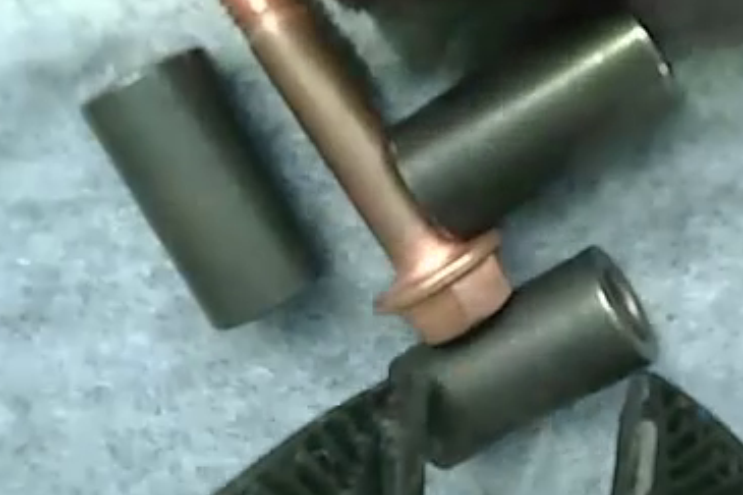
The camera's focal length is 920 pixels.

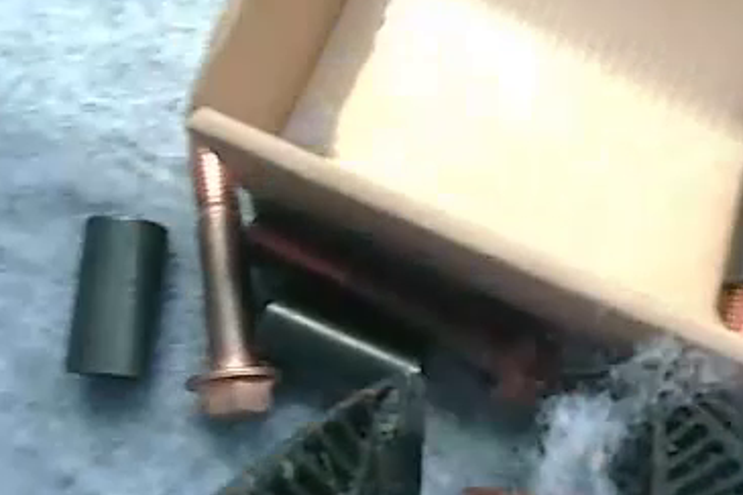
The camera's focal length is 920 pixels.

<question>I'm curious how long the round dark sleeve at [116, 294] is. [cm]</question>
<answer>3.3 centimeters</answer>
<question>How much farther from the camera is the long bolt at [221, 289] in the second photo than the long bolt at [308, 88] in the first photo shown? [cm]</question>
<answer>8.5 centimeters</answer>
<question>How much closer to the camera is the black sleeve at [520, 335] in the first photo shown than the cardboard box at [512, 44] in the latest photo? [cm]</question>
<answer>10.7 centimeters</answer>
